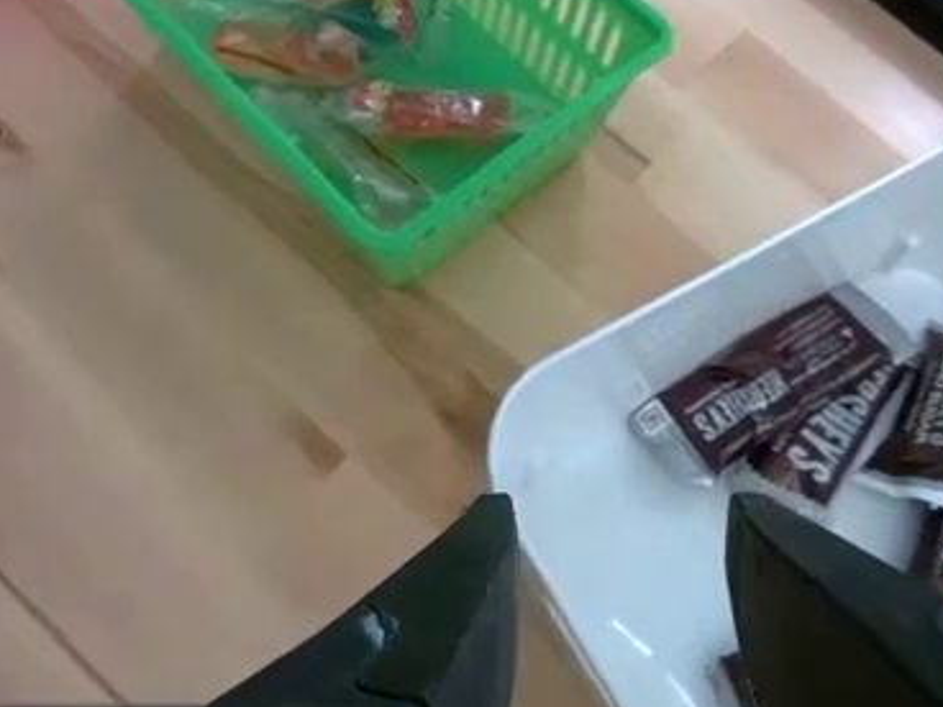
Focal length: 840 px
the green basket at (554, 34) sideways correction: Left 14 mm.
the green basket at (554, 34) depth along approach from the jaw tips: 200 mm.
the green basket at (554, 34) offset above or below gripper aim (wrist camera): Up 71 mm.
